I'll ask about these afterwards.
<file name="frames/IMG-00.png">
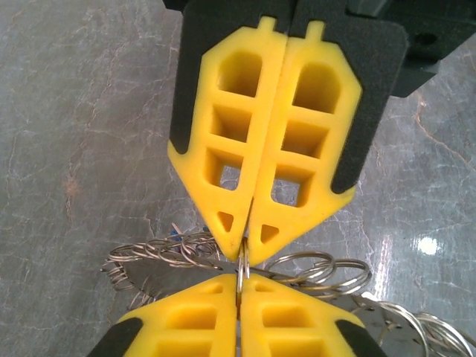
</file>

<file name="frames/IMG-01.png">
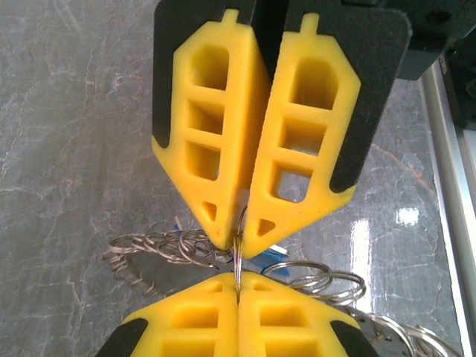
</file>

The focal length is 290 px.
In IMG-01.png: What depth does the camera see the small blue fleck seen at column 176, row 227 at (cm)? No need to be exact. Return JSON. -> {"estimate_cm": 24}
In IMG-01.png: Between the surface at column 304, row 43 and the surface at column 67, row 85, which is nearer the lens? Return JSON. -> {"estimate": "surface at column 304, row 43"}
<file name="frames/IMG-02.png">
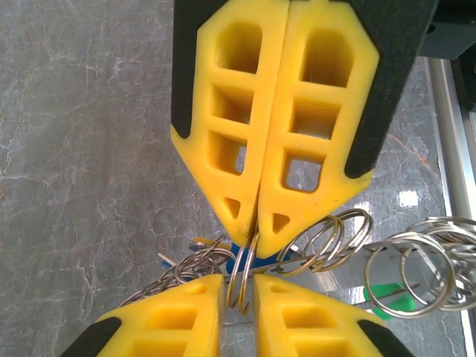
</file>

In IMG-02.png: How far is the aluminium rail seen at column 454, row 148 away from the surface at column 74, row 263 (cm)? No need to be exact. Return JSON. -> {"estimate_cm": 35}
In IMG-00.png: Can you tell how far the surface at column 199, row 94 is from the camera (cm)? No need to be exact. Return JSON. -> {"estimate_cm": 8}
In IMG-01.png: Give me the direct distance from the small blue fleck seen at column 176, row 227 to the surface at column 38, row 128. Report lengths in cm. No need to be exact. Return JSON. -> {"estimate_cm": 18}
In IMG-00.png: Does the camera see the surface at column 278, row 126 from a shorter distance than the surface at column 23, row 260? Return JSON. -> {"estimate": true}
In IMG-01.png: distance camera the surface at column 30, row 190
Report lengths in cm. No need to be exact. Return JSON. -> {"estimate_cm": 25}
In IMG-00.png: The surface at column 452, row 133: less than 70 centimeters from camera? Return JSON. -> {"estimate": true}
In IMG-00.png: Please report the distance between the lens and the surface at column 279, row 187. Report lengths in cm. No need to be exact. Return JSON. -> {"estimate_cm": 26}
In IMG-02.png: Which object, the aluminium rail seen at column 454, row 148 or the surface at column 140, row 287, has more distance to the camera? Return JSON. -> {"estimate": "aluminium rail seen at column 454, row 148"}
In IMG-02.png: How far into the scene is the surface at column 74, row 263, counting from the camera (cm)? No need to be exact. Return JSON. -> {"estimate_cm": 22}
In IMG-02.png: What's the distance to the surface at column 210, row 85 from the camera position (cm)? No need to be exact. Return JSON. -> {"estimate_cm": 7}
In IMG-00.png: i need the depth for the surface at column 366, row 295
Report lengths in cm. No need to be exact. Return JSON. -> {"estimate_cm": 22}
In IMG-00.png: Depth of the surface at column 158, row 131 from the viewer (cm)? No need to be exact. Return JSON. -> {"estimate_cm": 28}
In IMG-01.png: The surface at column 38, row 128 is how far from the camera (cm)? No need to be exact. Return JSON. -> {"estimate_cm": 29}
